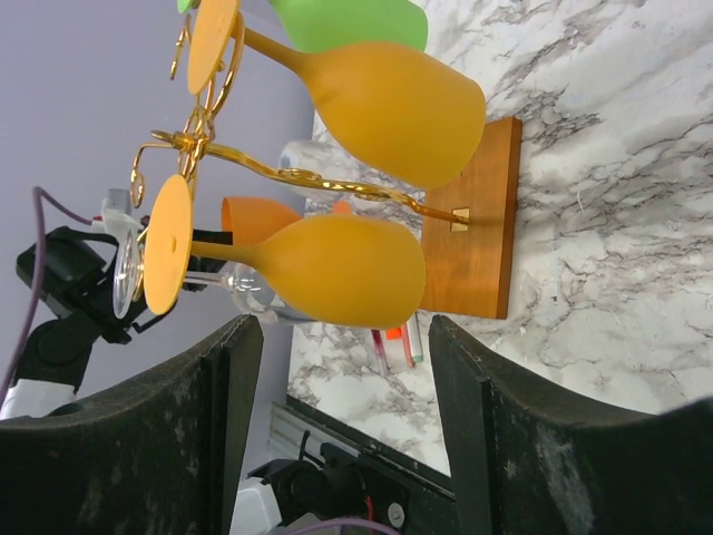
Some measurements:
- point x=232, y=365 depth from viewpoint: 0.115 metres
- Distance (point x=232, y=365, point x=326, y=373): 0.621 metres
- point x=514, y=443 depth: 0.065 metres
